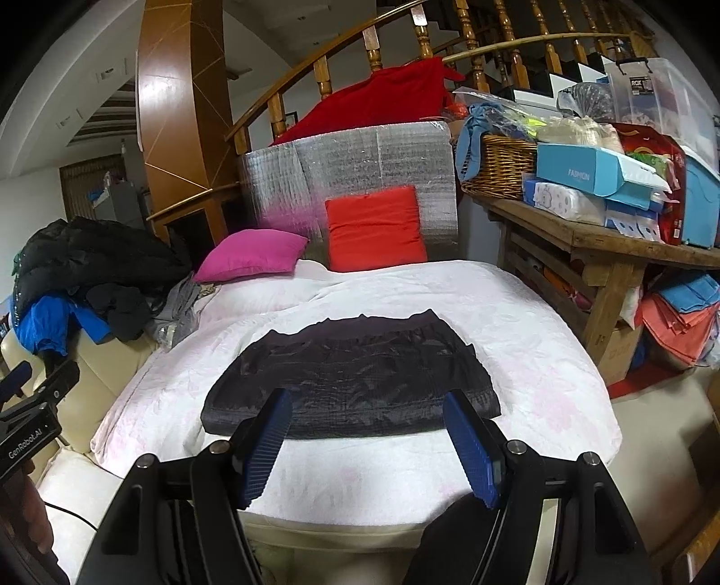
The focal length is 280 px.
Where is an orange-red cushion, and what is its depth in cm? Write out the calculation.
Location: (376, 227)
Edges: (328, 236), (420, 223)
Size in pixels = √((420 − 328)² + (236 − 223)²) = 93 px
Physical size ≈ 39.2 cm
Depth = focal length × physical size ÷ size in pixels = 280 × 39.2 ÷ 93 = 118.0 cm
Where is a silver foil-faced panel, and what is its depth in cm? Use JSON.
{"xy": [351, 158], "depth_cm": 107.8}
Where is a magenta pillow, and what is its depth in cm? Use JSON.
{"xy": [250, 254], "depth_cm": 87.3}
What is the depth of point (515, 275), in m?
1.20
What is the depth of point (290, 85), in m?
0.96
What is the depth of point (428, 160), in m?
1.04
